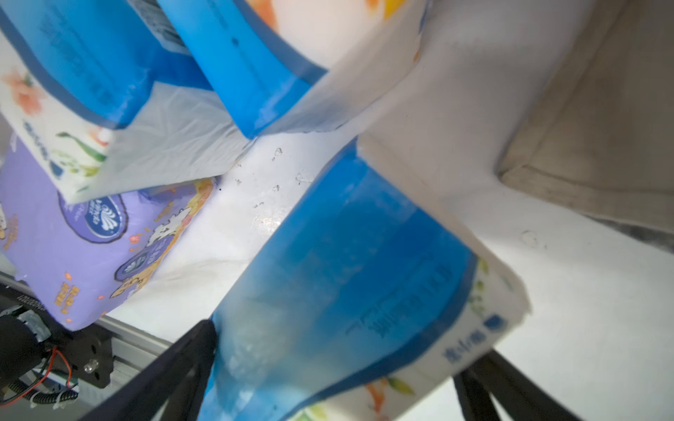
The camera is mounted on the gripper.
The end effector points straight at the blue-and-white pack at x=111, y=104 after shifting 6.7 cm to the left and 8.1 cm up.
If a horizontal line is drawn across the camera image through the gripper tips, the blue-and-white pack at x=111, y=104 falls above it.
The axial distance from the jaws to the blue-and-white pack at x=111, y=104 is 1.3 cm.
